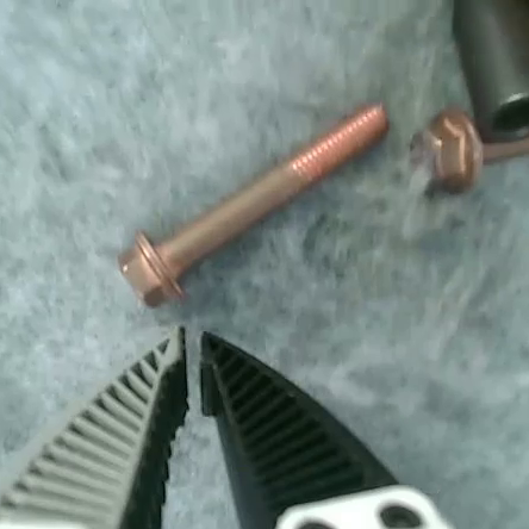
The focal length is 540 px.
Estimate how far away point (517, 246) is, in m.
0.141
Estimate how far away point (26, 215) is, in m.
0.134
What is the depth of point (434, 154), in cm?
13.3
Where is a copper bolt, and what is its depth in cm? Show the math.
Location: (259, 199)
Endpoints: (128, 281), (376, 142)
Size in the image = √((376 − 128)² + (281 − 142)²) = 284 px
True size ≈ 6.9 cm
Distance from the camera = focal length × true size / size in the image = 540 × 6.9 / 284 = 13.1 cm
